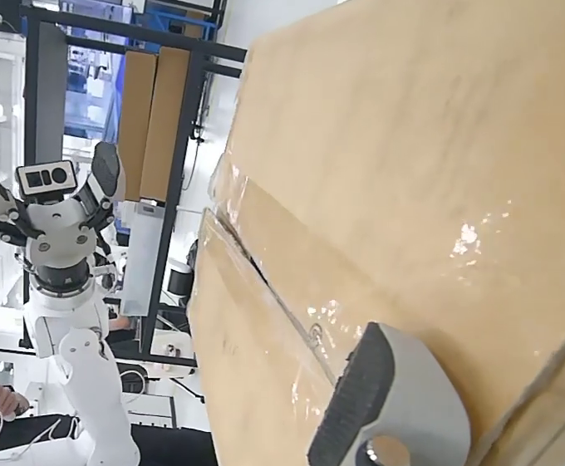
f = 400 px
Of the two, the surface at column 169, row 184 and the surface at column 28, row 250, which one is farther back?
Answer: the surface at column 169, row 184
If you measured straight from the surface at column 28, row 250 to the surface at column 33, row 247 with a ruler, what would you get (centimetres)?
Answer: 0.7cm
Between the surface at column 333, row 223 and the surface at column 493, row 441, how far is it (centimetres)?
Answer: 8.5cm
Does the camera see the surface at column 269, row 390 from a shorter distance than the surface at column 281, row 228? True or false?
Answer: true
What depth does the camera see the surface at column 493, row 441 at (centimetres)?
Answer: 9.8cm
Could you estimate how far the surface at column 33, row 247 is from the camera (centimetres)?
Answer: 35.5cm
